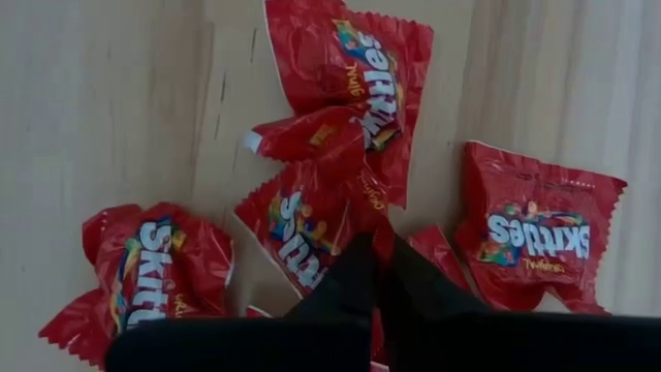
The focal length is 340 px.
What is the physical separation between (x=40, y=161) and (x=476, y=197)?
0.586 ft

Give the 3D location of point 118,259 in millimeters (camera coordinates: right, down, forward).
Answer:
(-78, 26, 120)

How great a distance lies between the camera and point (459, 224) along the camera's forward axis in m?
0.151

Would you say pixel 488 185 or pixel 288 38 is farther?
pixel 488 185

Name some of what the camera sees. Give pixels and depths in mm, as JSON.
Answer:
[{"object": "red packet", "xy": [309, 223], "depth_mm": 116}]

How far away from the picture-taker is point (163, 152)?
5.41 inches

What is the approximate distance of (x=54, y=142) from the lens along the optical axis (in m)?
0.133

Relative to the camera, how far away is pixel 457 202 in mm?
151

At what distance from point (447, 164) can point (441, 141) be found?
1.1cm

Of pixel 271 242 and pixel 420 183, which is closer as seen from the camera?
pixel 271 242

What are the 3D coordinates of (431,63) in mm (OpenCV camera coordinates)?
(43, -55, 146)

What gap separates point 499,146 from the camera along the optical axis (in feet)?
0.496

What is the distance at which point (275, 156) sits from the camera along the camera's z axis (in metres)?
0.122

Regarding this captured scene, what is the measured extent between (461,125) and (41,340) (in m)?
0.200

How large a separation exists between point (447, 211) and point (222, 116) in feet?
0.348

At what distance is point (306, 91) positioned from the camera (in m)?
0.118

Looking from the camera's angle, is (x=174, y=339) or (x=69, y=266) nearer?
(x=174, y=339)

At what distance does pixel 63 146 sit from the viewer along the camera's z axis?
0.134 metres
